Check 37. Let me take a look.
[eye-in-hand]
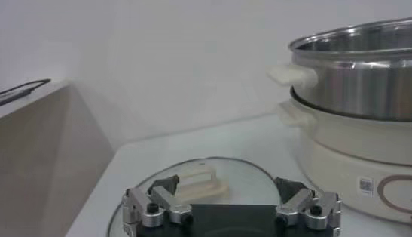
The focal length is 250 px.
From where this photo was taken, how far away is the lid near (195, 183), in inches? 15.7 in
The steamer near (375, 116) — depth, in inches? 10.1 in
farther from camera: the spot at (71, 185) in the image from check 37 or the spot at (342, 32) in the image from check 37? the spot at (71, 185) in the image from check 37
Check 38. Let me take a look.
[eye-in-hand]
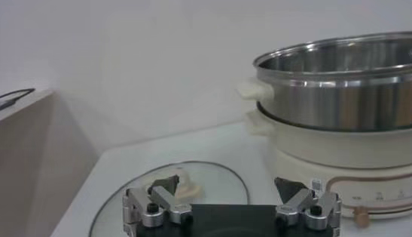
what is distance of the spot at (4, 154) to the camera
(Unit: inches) 28.1 in
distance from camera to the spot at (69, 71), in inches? 25.8 in
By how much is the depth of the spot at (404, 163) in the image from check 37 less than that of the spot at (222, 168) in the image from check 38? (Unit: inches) 10.2 in
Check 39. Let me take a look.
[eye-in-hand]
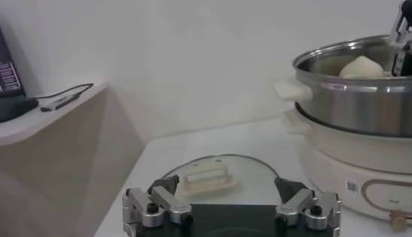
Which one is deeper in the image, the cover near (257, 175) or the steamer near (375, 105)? the cover
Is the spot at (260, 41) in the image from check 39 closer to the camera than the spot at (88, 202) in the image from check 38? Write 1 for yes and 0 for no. 0
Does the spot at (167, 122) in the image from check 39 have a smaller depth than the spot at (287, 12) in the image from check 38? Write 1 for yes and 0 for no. 0
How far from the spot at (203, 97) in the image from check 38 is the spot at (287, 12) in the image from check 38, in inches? 12.4 in
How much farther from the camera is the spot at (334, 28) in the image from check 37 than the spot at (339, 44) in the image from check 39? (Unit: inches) 4.8 in
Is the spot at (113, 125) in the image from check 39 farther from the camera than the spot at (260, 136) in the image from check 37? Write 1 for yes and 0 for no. 1
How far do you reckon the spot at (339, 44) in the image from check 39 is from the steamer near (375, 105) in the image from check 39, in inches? 9.7 in
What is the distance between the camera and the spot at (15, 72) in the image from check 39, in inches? 28.3 in
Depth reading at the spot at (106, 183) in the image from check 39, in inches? 34.6 in
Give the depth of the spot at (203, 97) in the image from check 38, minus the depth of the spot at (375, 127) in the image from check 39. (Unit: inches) 16.2 in
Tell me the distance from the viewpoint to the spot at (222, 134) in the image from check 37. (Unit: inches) 24.6 in
